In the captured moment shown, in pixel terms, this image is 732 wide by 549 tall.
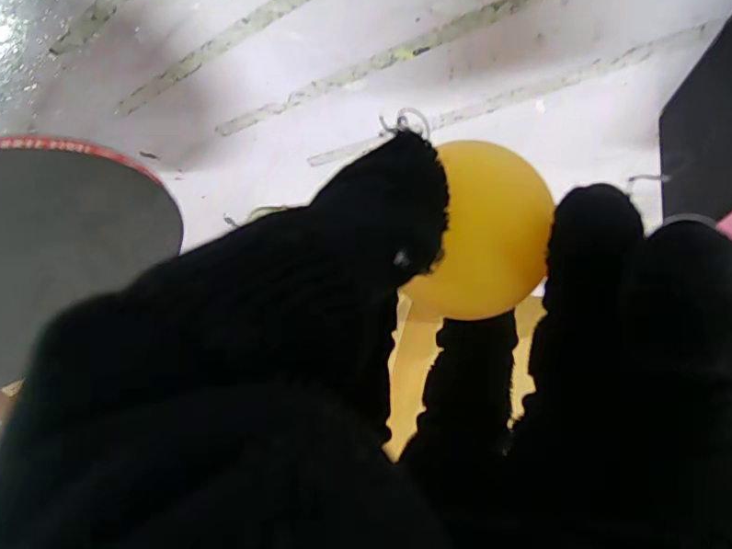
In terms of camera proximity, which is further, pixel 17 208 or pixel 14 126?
pixel 14 126

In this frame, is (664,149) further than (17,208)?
Yes

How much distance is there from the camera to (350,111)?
264mm

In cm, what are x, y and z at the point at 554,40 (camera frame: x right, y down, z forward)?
(7.7, -9.4, 19.5)

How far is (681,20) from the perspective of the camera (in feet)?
0.569

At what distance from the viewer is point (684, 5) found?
0.168 m

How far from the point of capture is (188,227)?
464 mm

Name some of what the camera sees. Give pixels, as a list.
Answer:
- orange ping pong ball [484,227]

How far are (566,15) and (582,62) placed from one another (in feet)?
0.081

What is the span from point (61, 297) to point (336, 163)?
162 mm

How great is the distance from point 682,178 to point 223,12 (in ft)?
0.665

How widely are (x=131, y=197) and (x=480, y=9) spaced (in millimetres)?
155

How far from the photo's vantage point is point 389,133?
273 millimetres

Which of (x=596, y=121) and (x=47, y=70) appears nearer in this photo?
(x=596, y=121)

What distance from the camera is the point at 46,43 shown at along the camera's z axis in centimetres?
26.8

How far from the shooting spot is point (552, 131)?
0.244 metres

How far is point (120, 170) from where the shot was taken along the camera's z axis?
0.192m

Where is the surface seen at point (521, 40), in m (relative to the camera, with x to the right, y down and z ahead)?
(0.064, -0.096, 0.199)
